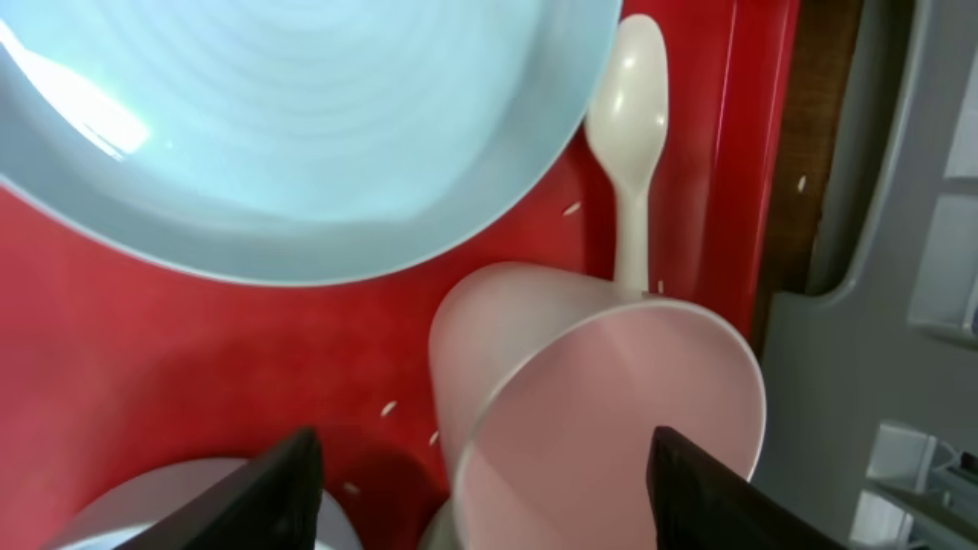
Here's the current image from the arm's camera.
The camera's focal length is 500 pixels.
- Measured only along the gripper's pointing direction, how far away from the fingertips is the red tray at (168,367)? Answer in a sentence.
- Ignoring sideways offset, the red tray at (168,367) is ahead of the fingertips along the gripper's pointing direction by 0.055 metres.
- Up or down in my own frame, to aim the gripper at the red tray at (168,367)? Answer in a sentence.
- To aim directly at the red tray at (168,367), the end effector must shift, in its own frame, down.
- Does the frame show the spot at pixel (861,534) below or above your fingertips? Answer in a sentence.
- In the frame, the spot at pixel (861,534) is below the fingertips.
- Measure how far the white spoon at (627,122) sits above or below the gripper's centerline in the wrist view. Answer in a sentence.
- From the hand camera's perspective, the white spoon at (627,122) is offset from the gripper centerline by 0.045 metres up.
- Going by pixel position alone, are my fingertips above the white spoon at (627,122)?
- No.
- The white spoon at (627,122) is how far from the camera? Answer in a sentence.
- As far as I can tell, the white spoon at (627,122) is 0.167 metres from the camera.
